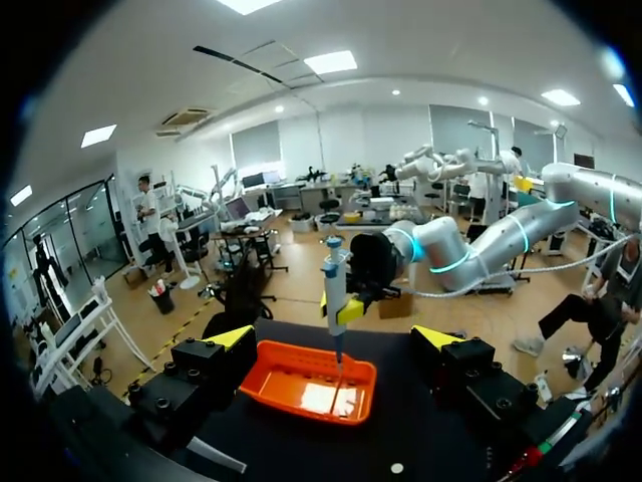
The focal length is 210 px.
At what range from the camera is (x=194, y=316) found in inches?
72.71

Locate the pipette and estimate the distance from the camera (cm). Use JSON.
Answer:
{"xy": [336, 291], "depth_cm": 26.8}

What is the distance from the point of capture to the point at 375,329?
61.45 inches

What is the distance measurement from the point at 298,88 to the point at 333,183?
1955mm

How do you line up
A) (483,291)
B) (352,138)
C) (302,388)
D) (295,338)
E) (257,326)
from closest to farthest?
(302,388) → (295,338) → (257,326) → (483,291) → (352,138)

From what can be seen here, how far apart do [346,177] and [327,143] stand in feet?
4.11

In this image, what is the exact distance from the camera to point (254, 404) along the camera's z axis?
1.295 ft

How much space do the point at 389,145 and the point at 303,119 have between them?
2.19 metres

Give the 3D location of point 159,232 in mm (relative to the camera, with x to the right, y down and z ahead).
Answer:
(-2181, -240, 2062)

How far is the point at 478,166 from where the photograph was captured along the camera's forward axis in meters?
1.35

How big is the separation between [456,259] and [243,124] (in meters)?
5.52

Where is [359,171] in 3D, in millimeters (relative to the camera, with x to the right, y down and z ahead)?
(509, -1435, 3617)

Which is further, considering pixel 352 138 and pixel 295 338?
pixel 352 138

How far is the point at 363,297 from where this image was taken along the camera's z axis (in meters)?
0.31

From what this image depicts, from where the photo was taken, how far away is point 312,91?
2.89 meters

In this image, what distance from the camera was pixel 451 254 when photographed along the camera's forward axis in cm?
39.5

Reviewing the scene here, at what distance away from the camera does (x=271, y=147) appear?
5026mm

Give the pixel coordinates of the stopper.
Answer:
(398, 468)

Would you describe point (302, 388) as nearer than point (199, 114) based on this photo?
Yes
